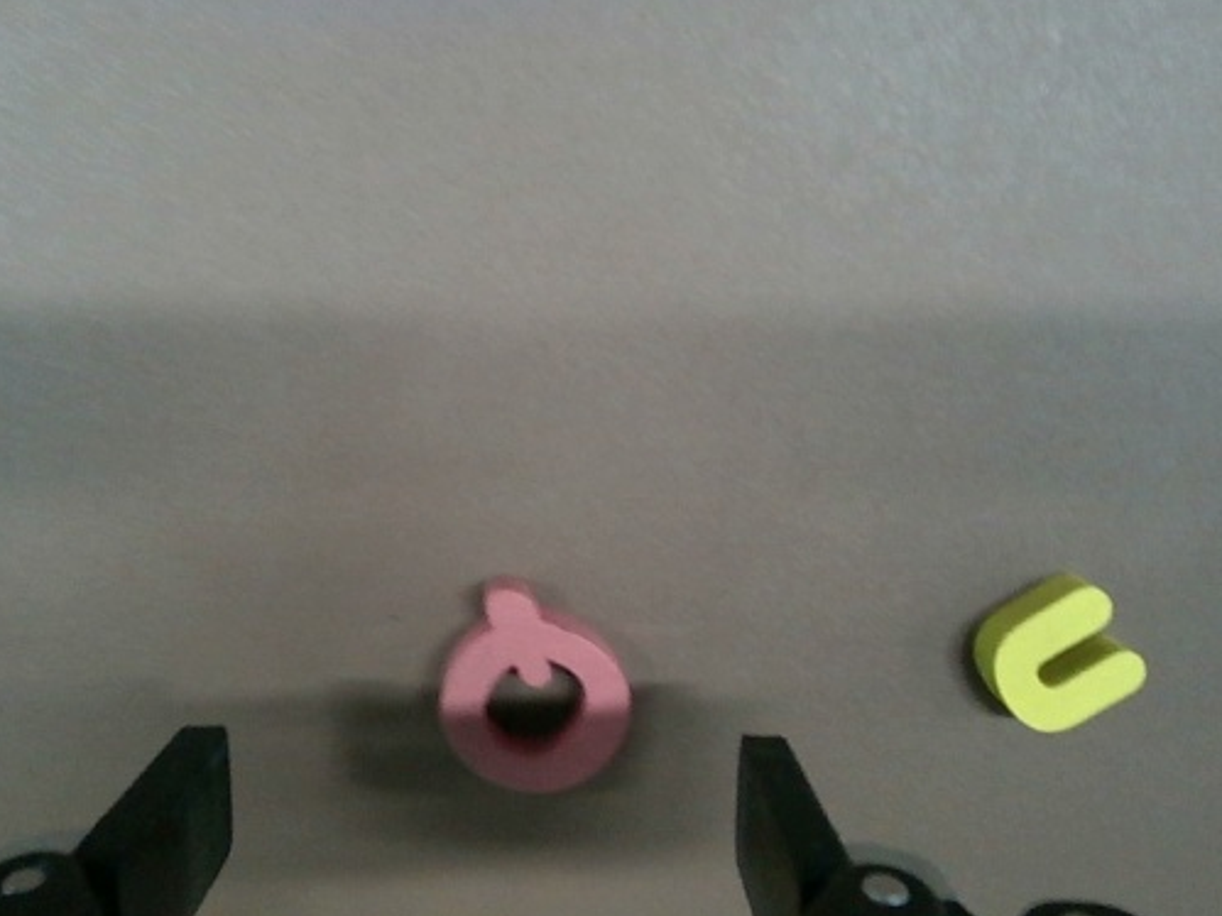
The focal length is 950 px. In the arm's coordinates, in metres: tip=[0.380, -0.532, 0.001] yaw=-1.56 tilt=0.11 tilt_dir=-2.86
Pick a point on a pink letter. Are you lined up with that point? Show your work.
Pink letter: at (530, 694)
Where the gripper would land: (484, 779)
Offset right in the picture: about 0.008 m
Offset up in the picture: about 0.013 m
Picture right, in the arm's axes = (cos(yaw), sin(yaw)) = (cos(-1.56), sin(-1.56)) = (0.011, -1.000)
Picture up, in the arm's axes = (-sin(yaw), cos(yaw)) = (1.000, 0.011)
Move = offset right * picture right + offset up * picture up = 0.008 * (0.011, -1.000) + 0.013 * (1.000, 0.011) = (0.013, -0.008) m
New position = tip + move = (0.380, -0.532) + (0.013, -0.008) = (0.393, -0.540) m
Length of the move = sqrt(0.013^2 + (-0.008)^2) = 0.015 m
Lined up (within 0.02 m)? 0.015 < 0.02, so yes
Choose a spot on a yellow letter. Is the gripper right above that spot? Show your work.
Yellow letter: at (1061, 655)
Where the gripper would land: (484, 779)
Offset right in the picture: about 0.104 m
Offset up in the picture: about 0.018 m
Picture right, in the arm's axes = (cos(yaw), sin(yaw)) = (cos(-1.56), sin(-1.56)) = (0.011, -1.000)
Picture up, in the arm's axes = (-sin(yaw), cos(yaw)) = (1.000, 0.011)
Move = offset right * picture right + offset up * picture up = 0.104 * (0.011, -1.000) + 0.018 * (1.000, 0.011) = (0.019, -0.104) m
New position = tip + move = (0.380, -0.532) + (0.019, -0.104) = (0.399, -0.636) m
Length of the move = sqrt(0.019^2 + (-0.104)^2) = 0.106 m
Lined up (within 0.02 m)? 0.106 >= 0.02, so no
